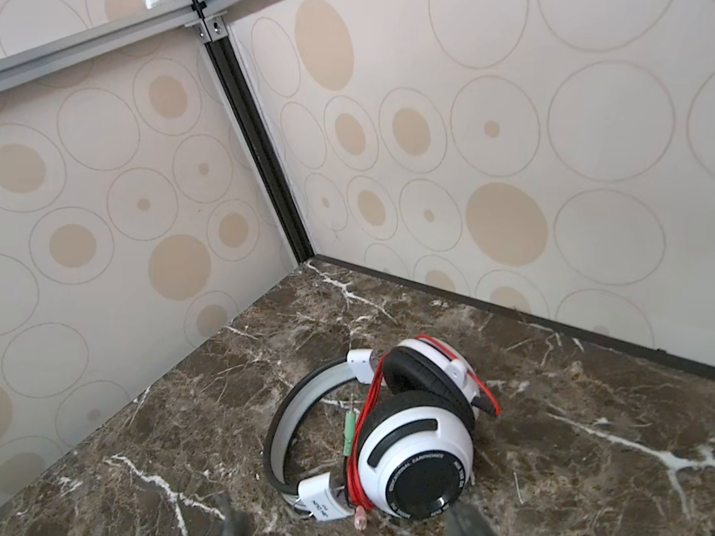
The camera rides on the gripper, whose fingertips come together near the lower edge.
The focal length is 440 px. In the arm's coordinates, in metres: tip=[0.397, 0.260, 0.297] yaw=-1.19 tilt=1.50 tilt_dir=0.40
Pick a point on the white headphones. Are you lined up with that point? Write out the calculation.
White headphones: pixel (410, 455)
Where the gripper would land if lowered straight down: below the picture
Error right in the picture ≈ -0.009 m
Error up in the picture ≈ 0.167 m
Picture right, in the arm's axes = (cos(yaw), sin(yaw)) = (cos(-1.19), sin(-1.19)) = (0.372, -0.928)
Picture up, in the arm's axes = (-sin(yaw), cos(yaw)) = (0.928, 0.372)
Move = error right * picture right + error up * picture up = -0.009 * (0.372, -0.928) + 0.167 * (0.928, 0.372) = (0.152, 0.070) m
New position = tip + move = (0.397, 0.260) + (0.152, 0.070) = (0.549, 0.330) m
Distance to move = sqrt(0.152^2 + 0.070^2) = 0.167 m
Lined up (within 0.02 m)? 0.167 >= 0.02, so no
